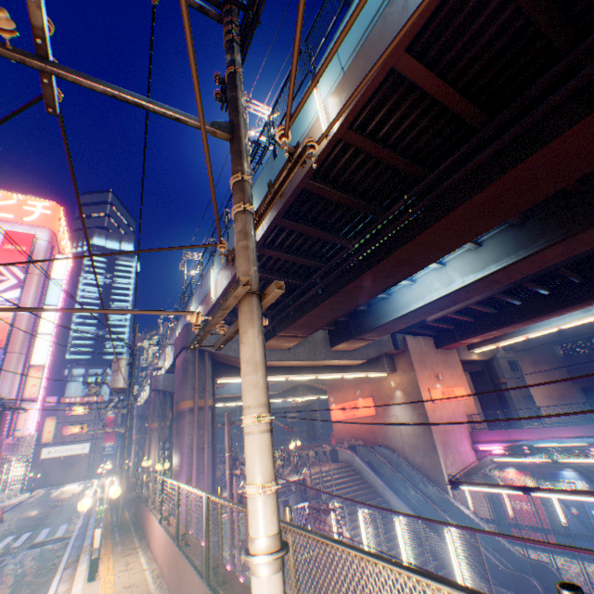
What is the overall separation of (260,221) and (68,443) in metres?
62.7

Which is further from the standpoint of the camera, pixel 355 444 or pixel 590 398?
pixel 590 398

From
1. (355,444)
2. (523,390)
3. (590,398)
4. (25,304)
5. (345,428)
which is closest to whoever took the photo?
(355,444)

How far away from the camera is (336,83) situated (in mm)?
7191

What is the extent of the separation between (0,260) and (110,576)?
37280 millimetres

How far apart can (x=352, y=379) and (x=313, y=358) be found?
11732 millimetres

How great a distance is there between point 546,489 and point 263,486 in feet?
35.8

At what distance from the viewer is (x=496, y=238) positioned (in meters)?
12.1

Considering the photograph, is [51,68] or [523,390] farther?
[523,390]

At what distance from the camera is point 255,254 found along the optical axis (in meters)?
2.72

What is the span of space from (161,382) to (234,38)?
28.4 meters

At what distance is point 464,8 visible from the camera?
5.40m

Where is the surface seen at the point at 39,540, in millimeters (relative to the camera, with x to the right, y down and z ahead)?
(-12019, 11369, 13859)

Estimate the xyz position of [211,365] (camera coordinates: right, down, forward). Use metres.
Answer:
(-4.87, 3.87, 16.86)

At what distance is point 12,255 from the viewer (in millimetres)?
32344

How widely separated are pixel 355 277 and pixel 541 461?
992 cm

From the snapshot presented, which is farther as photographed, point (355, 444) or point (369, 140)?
point (355, 444)

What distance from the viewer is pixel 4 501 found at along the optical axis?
29766 millimetres

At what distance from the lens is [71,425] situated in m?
49.3

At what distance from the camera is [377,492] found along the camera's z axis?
1984 centimetres

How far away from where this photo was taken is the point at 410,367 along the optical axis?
78.8 feet

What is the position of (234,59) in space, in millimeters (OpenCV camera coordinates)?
(-812, -3072, 3848)

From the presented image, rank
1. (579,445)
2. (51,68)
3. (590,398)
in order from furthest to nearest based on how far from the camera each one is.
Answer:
(590,398)
(579,445)
(51,68)
